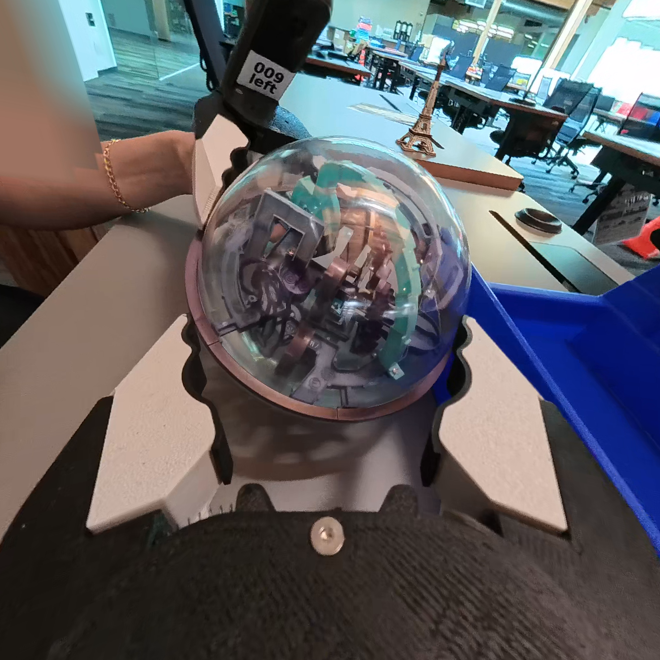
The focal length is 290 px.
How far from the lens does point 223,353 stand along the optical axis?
120mm

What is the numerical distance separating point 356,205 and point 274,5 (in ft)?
0.588

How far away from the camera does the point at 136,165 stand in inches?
11.22

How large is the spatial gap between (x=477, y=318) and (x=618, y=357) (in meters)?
0.207

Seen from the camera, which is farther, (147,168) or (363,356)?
(147,168)

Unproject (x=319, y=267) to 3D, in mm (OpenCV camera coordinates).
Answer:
(-4, -24, 113)

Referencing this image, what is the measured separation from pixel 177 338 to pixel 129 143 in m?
0.284

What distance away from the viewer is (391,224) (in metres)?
0.118

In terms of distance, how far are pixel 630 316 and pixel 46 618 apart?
1.309 ft

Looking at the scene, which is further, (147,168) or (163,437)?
(147,168)

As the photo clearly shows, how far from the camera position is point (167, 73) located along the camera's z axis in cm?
420.3

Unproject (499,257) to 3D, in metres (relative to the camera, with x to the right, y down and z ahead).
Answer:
(0.255, -0.110, 0.444)

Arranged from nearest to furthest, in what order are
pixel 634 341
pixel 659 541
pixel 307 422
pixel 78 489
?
pixel 78 489 → pixel 659 541 → pixel 307 422 → pixel 634 341

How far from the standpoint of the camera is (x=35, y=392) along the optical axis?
0.182 meters

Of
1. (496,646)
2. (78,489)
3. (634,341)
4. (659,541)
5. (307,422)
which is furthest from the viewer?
(634,341)

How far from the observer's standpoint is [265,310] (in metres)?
0.117

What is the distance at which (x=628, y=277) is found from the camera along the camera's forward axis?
0.480 m

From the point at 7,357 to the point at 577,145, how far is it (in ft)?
19.785

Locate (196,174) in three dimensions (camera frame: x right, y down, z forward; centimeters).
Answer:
(-7.9, -9.2, 17.3)

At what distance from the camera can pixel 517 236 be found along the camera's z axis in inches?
20.84

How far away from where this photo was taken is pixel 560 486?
0.201 feet

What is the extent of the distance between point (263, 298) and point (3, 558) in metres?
0.091
